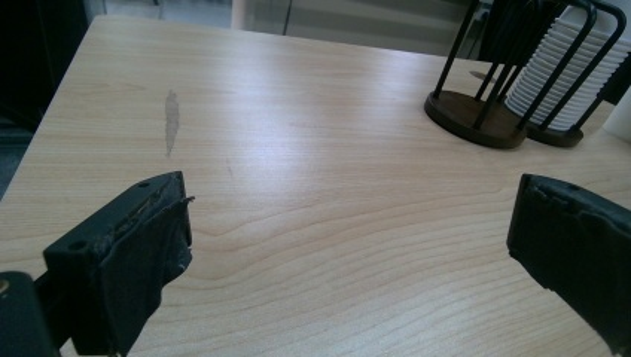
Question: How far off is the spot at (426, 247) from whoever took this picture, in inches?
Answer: 7.4 in

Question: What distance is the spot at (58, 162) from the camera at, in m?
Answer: 0.177 m

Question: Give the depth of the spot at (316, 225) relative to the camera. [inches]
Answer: 7.2 in

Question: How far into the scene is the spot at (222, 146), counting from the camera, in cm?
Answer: 22.1 cm

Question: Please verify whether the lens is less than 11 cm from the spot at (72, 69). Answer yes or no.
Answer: no

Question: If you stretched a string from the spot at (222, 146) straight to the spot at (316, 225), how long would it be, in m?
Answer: 0.089 m

